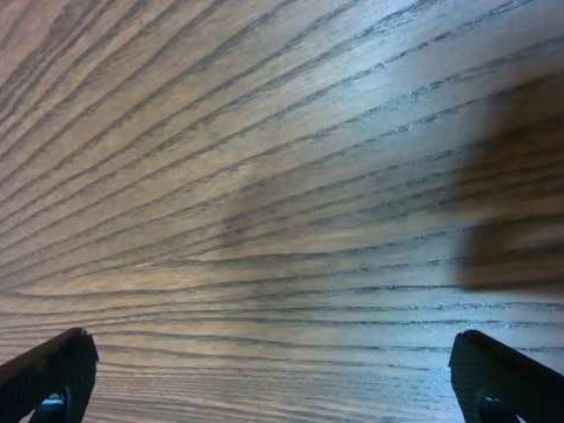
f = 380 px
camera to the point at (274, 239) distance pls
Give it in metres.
Around 0.132 metres.
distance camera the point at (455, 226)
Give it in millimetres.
I'd estimate 107 millimetres.
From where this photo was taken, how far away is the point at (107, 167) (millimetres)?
Somewhere near 153 millimetres.
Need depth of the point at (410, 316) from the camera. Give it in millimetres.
121 millimetres from the camera.
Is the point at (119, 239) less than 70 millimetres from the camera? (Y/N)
N
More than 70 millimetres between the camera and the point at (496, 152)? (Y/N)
Y
